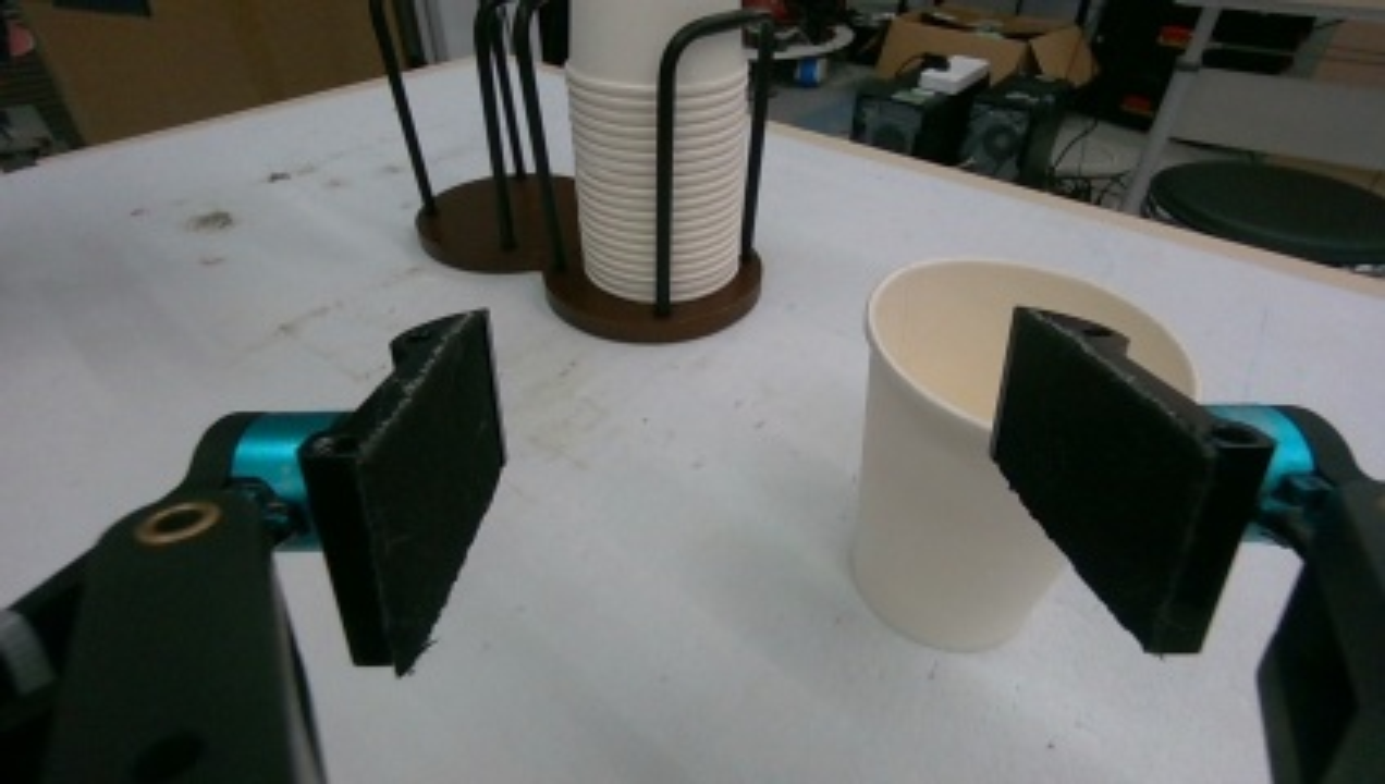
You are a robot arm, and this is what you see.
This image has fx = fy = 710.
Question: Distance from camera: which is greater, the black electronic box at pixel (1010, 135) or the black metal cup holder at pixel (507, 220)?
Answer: black electronic box

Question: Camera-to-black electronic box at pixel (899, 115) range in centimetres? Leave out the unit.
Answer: 156.7

